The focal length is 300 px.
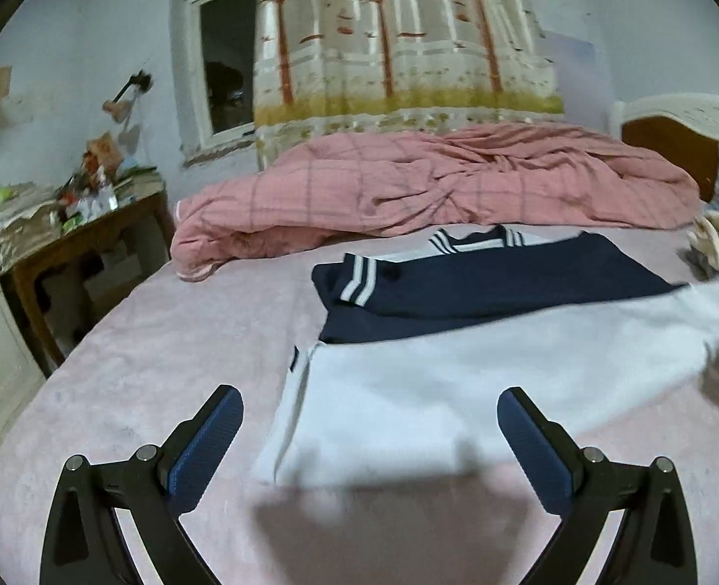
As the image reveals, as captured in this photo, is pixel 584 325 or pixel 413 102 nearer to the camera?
pixel 584 325

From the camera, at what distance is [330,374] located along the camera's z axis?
0.269 meters

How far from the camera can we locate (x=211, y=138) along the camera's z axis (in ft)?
4.253

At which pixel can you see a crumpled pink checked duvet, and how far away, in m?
(443,187), 0.681 m

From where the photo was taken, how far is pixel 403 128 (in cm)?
107.1

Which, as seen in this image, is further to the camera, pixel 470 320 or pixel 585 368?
pixel 470 320

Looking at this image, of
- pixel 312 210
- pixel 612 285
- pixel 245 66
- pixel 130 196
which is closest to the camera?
pixel 612 285

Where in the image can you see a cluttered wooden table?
[73, 227]

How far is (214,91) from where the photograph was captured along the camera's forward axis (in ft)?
3.935

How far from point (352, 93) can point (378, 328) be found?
113.0 cm

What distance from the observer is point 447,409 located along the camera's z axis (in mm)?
227

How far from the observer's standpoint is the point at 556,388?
0.696 ft

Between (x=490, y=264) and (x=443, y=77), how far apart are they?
959mm

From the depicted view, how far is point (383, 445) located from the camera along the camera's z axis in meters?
0.204

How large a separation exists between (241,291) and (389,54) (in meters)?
1.129

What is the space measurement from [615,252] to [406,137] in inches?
24.79

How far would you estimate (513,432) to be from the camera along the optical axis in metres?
0.087

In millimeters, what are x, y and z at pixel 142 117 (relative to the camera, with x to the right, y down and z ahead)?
(-1115, -898, 1063)

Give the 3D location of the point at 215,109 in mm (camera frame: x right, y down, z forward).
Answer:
(-755, -958, 1246)
